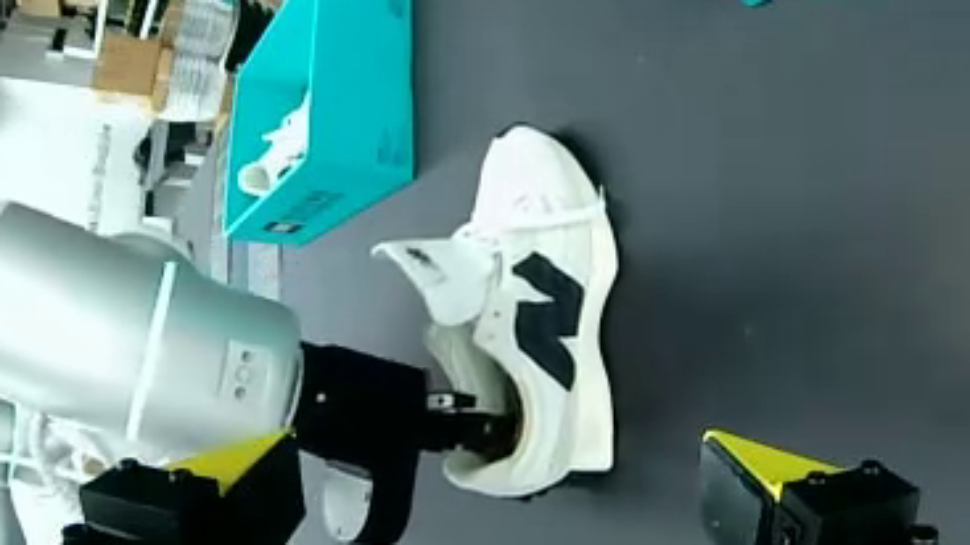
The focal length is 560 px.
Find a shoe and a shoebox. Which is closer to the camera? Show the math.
Shoe: pixel (527, 273), depth ≈ 39.8 cm
Shoebox: pixel (334, 51), depth ≈ 60.3 cm
Compare the depths: 39.8 < 60.3
Answer: shoe
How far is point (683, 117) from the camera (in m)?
0.39
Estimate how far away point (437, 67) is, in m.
0.64
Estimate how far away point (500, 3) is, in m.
0.56
